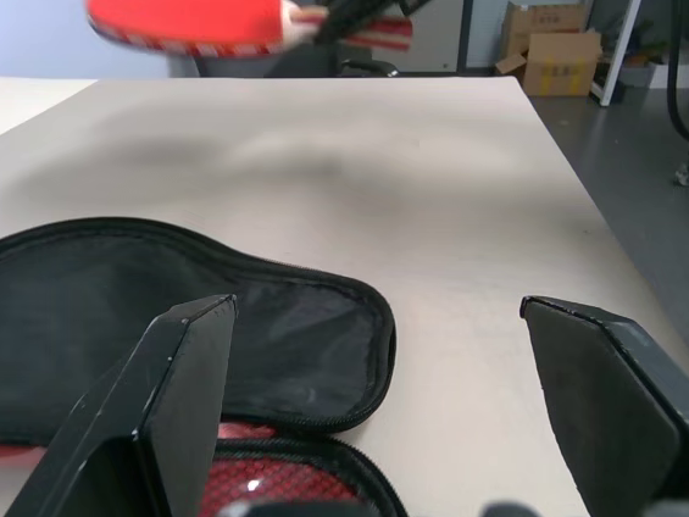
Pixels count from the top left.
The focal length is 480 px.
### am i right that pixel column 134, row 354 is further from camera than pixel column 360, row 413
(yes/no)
No.

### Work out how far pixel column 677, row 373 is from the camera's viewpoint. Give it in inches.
2.6

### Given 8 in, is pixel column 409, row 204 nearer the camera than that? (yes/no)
No.

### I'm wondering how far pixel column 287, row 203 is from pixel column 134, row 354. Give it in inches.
12.6

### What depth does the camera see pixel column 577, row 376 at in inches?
3.2

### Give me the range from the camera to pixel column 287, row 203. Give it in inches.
15.1

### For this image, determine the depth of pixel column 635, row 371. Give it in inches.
2.6

